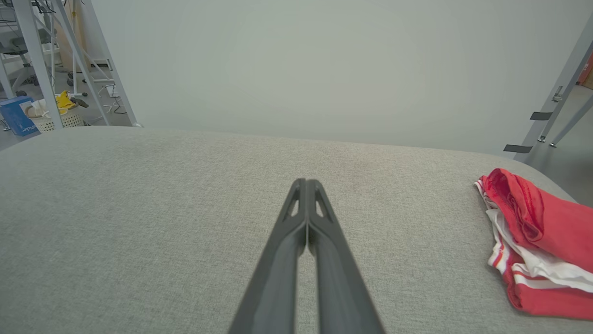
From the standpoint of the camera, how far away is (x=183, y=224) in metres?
0.277

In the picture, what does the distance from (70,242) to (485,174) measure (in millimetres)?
573

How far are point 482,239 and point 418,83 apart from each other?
0.426 metres

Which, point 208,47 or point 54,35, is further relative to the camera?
point 54,35

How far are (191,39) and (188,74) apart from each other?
9.9 cm

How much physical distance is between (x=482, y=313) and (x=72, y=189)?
0.509 m

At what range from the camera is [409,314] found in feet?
0.654

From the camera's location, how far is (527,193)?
0.864 ft

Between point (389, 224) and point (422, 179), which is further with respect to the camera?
point (422, 179)

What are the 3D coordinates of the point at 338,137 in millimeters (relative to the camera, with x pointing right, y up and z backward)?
(123, 85, -693)

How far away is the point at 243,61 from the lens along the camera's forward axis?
62.8 centimetres

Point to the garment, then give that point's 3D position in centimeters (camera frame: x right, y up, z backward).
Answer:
[545,247], at (23.5, -7.6, -21.2)

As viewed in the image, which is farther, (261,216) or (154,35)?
(154,35)

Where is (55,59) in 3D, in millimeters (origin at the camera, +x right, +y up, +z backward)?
(-2536, 1136, -2361)

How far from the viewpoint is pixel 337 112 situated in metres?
0.652

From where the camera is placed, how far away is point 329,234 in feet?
0.247

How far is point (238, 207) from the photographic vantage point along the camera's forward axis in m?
0.298

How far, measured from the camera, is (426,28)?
501 mm
